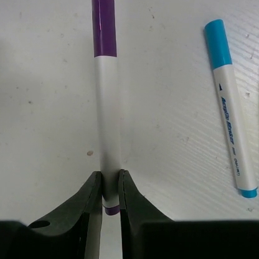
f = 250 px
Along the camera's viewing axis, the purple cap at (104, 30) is 12.7 centimetres out.
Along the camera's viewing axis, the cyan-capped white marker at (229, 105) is 16.6 centimetres out.
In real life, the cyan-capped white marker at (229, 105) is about 12.2 centimetres long.
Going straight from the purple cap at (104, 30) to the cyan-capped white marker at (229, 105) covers 9.7 centimetres.
